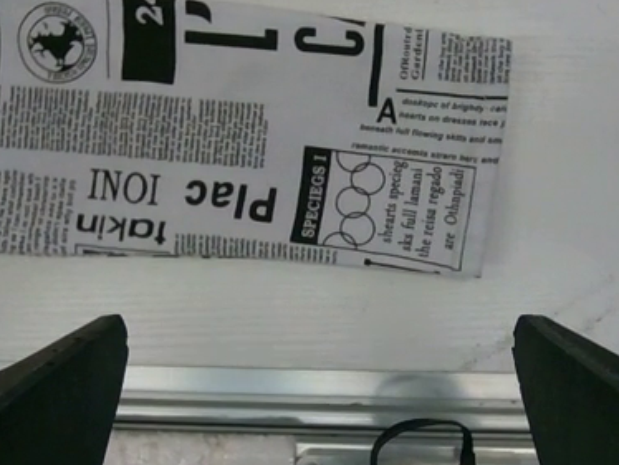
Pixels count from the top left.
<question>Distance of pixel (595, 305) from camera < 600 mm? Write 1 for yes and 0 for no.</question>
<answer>1</answer>
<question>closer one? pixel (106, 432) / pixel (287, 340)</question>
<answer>Of pixel (287, 340) and pixel (106, 432), the one nearer the lens is pixel (106, 432).</answer>
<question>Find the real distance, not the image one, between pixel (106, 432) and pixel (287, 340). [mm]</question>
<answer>Taking depth into account, pixel (106, 432) and pixel (287, 340) are 248 mm apart.</answer>
